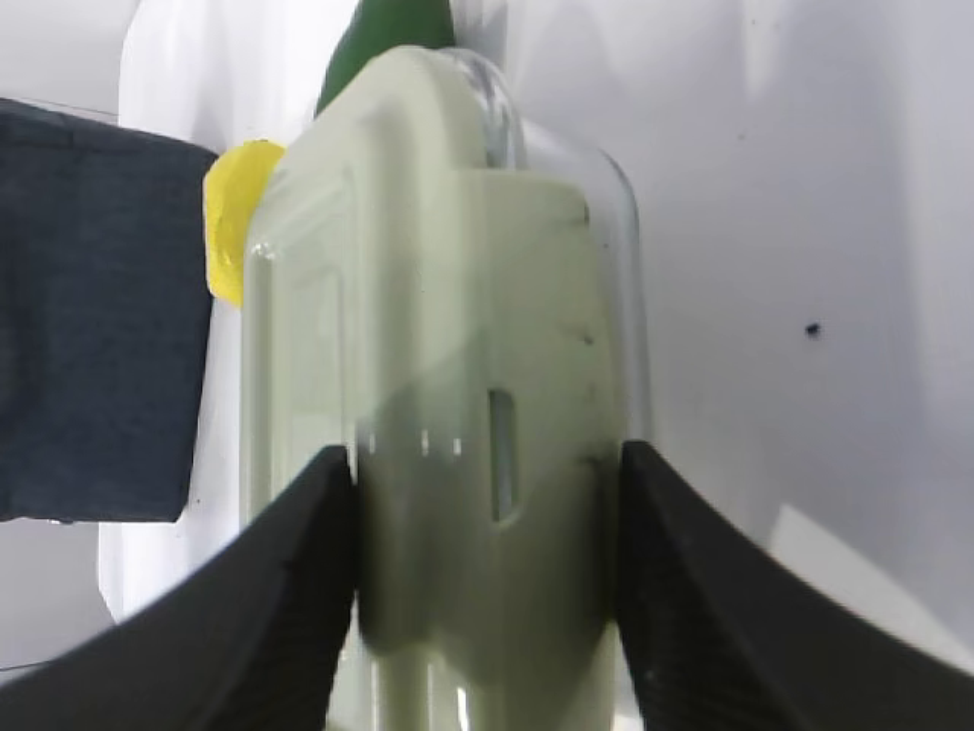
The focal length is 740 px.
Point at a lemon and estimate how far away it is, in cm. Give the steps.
Location: (227, 212)
Endpoints: (209, 288), (251, 140)
Size in pixels = √((251 - 209)² + (288 - 140)²) = 154 px
Real size ≈ 6.0 cm
Depth = focal length × real size / size in pixels = 740 × 6.0 / 154 = 28.8 cm
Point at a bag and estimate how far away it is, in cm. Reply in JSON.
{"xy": [92, 303], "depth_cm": 36.8}
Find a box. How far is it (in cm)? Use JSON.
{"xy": [457, 274], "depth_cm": 9.7}
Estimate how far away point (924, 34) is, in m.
0.107
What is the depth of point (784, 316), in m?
0.124
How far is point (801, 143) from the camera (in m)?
0.123
